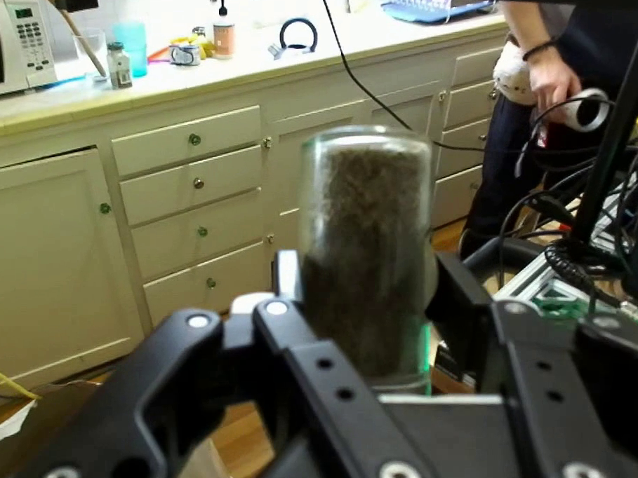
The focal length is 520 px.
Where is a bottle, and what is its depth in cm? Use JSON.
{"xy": [368, 216], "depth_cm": 15.4}
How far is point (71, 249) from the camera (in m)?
1.48
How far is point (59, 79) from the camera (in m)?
1.47
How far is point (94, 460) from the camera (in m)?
0.08
